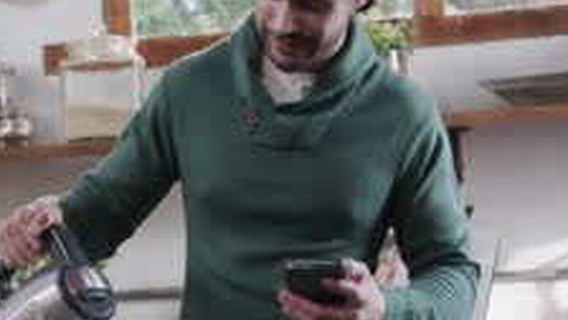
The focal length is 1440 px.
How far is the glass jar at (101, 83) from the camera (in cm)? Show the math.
Endpoints: (101, 27), (101, 137)
True size ≈ 25.4 cm
Apparent size = 137 − 27 = 110 px
Distance = focal length × true size / apparent size = 1440 × 25.4 / 110 = 332.5 cm
